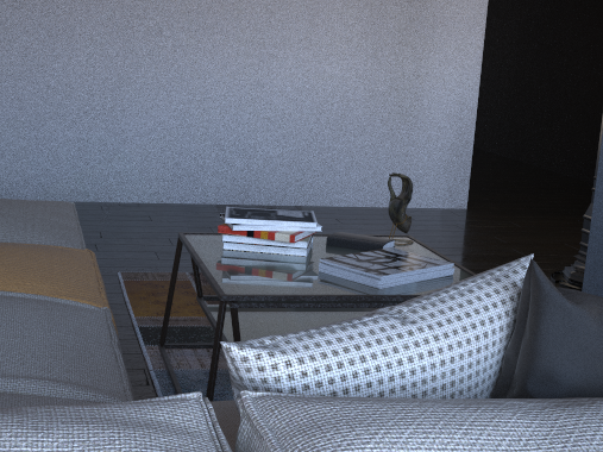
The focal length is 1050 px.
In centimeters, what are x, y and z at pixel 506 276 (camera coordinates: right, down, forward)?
(27, 7, 143)

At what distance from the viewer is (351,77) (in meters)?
6.26

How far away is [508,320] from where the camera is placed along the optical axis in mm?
1399

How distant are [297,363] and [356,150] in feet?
17.0

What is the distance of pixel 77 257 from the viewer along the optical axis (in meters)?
3.00

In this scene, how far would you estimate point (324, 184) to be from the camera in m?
6.35

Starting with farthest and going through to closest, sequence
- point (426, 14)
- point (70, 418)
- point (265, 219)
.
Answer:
point (426, 14)
point (265, 219)
point (70, 418)

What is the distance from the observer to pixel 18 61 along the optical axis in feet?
18.9

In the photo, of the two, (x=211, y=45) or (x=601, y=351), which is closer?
(x=601, y=351)

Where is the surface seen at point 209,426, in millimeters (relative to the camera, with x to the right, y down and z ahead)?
(-96, 210, 1097)

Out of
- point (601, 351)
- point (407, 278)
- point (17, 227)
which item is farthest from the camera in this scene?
point (17, 227)

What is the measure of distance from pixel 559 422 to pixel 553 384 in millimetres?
204

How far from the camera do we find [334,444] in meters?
1.02

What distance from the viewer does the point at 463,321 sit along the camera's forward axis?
135cm

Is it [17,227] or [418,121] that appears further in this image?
[418,121]

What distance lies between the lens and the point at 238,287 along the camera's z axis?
8.63 ft

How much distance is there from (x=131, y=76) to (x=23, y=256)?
326 centimetres

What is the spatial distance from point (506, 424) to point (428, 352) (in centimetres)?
21

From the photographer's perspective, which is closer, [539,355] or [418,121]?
[539,355]

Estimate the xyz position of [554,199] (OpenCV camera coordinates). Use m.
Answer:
(1.69, -0.18, 7.22)

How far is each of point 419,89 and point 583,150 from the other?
2.39m

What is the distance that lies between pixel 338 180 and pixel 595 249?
2.23 m

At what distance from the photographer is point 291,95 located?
6.19 metres
